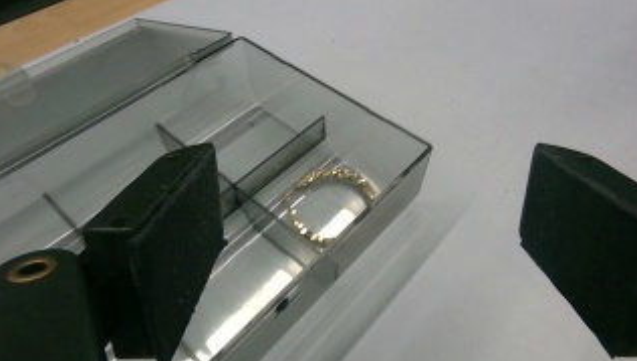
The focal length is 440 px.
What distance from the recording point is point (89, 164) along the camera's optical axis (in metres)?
0.216

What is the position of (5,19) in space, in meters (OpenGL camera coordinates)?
(-1.104, 0.569, -1.615)

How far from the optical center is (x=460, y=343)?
0.577 ft

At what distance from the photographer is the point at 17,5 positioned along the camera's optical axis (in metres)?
1.680

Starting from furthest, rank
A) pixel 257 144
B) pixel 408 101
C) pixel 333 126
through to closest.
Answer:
pixel 408 101, pixel 257 144, pixel 333 126

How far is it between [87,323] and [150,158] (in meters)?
0.188

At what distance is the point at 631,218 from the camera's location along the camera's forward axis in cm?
7.2

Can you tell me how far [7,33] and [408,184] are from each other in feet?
1.214

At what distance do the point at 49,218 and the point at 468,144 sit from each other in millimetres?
219

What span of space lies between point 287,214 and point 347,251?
5.1cm

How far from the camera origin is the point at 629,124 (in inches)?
9.93

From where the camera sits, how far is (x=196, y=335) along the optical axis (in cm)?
18.3

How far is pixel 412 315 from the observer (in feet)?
0.607

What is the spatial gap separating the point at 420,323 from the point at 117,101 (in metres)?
0.171

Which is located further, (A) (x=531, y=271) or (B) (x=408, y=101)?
(B) (x=408, y=101)

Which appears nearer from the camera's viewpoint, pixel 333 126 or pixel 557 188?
pixel 557 188

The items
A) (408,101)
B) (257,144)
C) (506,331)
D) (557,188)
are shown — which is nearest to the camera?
(557,188)

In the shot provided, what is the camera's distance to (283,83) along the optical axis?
23.6cm

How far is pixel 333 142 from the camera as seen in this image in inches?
9.27

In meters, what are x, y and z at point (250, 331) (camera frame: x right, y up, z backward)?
(-0.022, -0.049, -0.142)

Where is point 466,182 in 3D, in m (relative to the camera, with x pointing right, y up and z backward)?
(0.079, -0.001, -0.230)

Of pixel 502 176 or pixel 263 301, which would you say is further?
pixel 502 176

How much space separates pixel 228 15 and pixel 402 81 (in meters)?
0.149
